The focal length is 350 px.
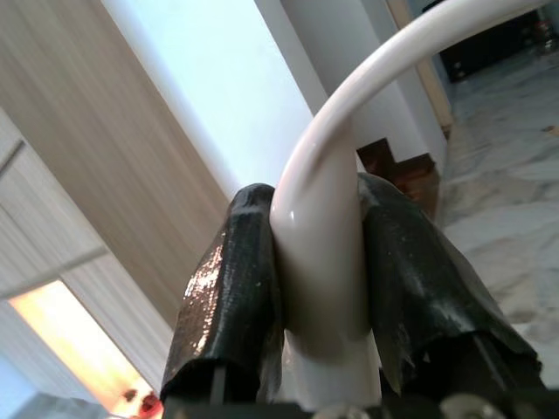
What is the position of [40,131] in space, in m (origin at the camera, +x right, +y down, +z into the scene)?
(-0.582, -0.175, 0.856)

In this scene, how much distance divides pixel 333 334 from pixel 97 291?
3.666 ft

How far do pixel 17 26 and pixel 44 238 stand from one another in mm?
556

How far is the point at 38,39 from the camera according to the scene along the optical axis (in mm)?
909

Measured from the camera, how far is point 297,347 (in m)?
0.077

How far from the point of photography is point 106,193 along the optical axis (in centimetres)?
90.9

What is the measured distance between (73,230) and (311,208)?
99.1 centimetres

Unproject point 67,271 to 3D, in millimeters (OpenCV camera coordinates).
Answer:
(-631, 204, 1045)

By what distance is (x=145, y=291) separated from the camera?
91.7cm

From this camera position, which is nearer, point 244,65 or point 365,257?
point 365,257

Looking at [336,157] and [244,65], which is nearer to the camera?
[336,157]

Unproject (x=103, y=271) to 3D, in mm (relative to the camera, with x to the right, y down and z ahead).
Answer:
(-470, 183, 938)

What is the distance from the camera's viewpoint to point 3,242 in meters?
1.176

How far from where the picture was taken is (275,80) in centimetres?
93.7

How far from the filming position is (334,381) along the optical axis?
0.078 meters

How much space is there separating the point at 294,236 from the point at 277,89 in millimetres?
933

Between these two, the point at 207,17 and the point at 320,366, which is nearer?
the point at 320,366

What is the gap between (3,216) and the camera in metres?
1.082

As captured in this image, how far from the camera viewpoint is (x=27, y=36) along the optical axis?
892 mm
